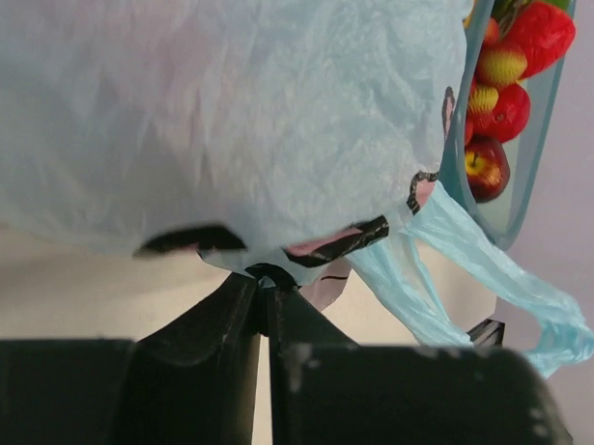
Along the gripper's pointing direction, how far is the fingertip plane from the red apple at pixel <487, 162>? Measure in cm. about 21.6 centimetres
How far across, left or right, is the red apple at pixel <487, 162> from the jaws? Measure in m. right: 0.203 metres
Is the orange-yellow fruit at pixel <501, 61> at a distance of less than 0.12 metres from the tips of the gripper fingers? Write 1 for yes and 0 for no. 0
